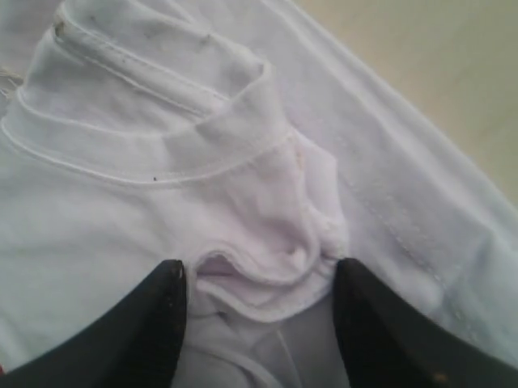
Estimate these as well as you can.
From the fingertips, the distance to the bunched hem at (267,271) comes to 0.7cm.
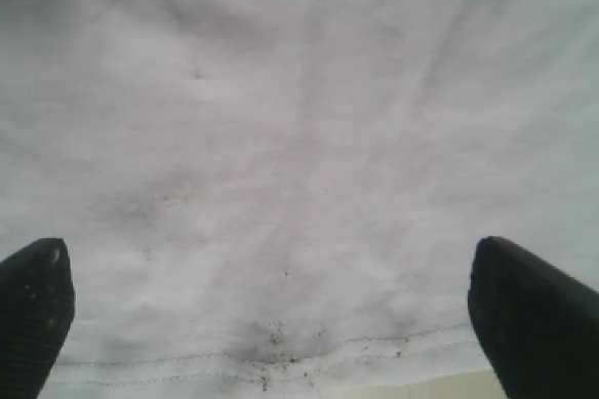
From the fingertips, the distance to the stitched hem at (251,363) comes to 7.6cm.
